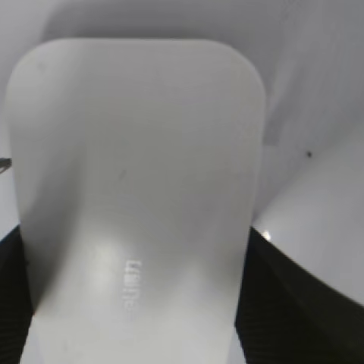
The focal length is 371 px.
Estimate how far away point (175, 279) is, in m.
0.107
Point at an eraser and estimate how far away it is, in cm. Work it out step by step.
Position in the image: (133, 190)
Edge pixels: (17, 201), (253, 201)
Size in the image = 253 − 17 = 236 px
Real size ≈ 6.3 cm
Depth = focal length × real size ÷ size in the image = 371 × 6.3 ÷ 236 = 9.9 cm
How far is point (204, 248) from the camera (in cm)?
10.3
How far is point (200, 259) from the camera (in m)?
0.105
